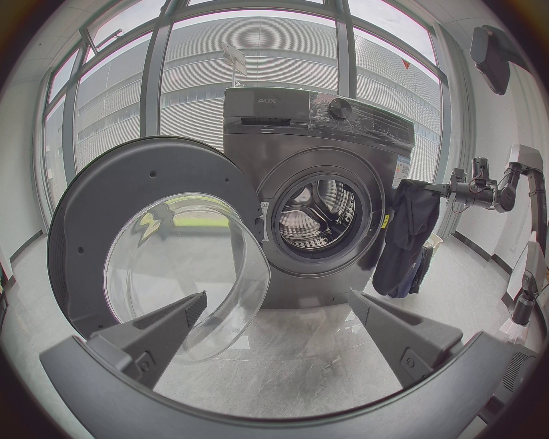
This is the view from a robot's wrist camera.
Q: Find the depth of the spot at pixel (294, 223). In cm, please.
A: 73.7 cm
Q: is the spot at pixel (202, 174) behind the spot at pixel (355, 248) depth-wise
True or false?
A: false
Q: Checking: how far is the spot at pixel (258, 336) from my camera right now? In cm, please.
A: 50.9 cm
Q: How far off is the spot at pixel (371, 188) from whoever took this picture? In cm, please.
A: 40.9 cm
Q: Say the depth of the spot at pixel (295, 215). In cm, please.
A: 74.8 cm
Q: How far does the spot at pixel (295, 215) sit from the spot at pixel (371, 188)? In cm, please.
A: 39.9 cm
